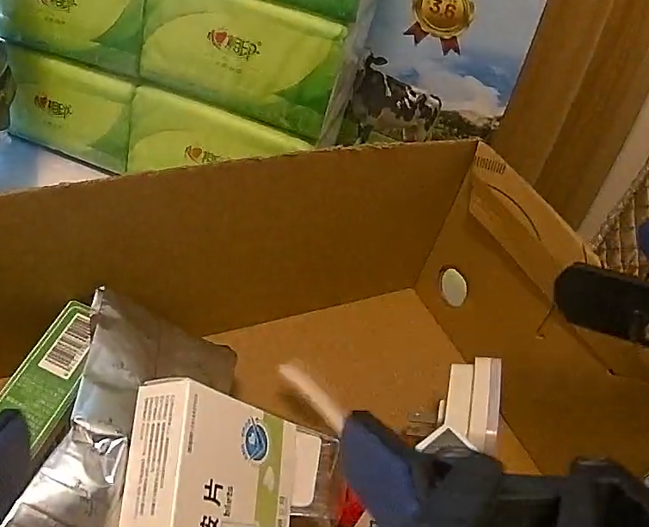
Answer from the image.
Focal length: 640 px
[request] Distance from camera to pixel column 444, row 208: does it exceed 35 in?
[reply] no
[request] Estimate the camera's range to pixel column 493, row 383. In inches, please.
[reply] 11.9 in from the camera.
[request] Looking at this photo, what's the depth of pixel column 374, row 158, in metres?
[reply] That's 0.320 m.
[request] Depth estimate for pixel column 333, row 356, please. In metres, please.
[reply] Pixel column 333, row 356 sits about 0.358 m away.
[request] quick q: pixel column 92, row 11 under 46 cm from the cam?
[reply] yes
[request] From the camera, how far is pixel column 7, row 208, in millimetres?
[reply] Around 229 mm.
